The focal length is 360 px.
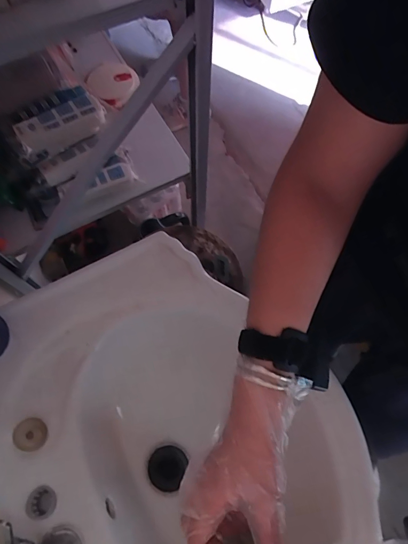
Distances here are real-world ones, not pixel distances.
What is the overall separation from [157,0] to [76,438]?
59.0 cm

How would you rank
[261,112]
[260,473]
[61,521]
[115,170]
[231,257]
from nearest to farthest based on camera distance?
[260,473] < [61,521] < [115,170] < [231,257] < [261,112]

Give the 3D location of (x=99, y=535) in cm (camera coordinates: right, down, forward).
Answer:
(-11.8, 29.9, 41.4)

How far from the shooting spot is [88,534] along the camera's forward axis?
41.2 cm

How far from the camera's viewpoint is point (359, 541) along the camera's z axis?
385mm

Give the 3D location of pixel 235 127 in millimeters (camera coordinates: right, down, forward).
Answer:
(136, -617, 1562)

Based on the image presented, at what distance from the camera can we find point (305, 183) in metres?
0.293

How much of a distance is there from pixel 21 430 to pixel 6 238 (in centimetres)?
48.2

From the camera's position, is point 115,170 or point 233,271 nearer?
point 115,170

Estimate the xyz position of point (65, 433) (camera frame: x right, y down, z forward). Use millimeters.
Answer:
(-173, 202, 457)

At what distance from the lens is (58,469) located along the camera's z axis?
1.422ft

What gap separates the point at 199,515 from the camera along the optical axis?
0.295 meters

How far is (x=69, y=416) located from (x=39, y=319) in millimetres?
131

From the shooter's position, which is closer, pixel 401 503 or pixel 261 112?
pixel 401 503

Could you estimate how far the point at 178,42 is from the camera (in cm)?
51.8

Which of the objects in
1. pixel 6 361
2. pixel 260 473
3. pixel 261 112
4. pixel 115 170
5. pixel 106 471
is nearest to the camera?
pixel 260 473

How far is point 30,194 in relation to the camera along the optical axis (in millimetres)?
793

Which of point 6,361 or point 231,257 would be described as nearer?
point 6,361

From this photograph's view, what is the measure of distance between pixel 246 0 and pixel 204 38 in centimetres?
105.8

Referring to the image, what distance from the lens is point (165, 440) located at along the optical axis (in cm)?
56.3

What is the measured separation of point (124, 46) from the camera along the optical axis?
1624 millimetres

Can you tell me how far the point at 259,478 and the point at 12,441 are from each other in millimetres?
302

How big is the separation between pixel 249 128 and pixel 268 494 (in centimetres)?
153.3
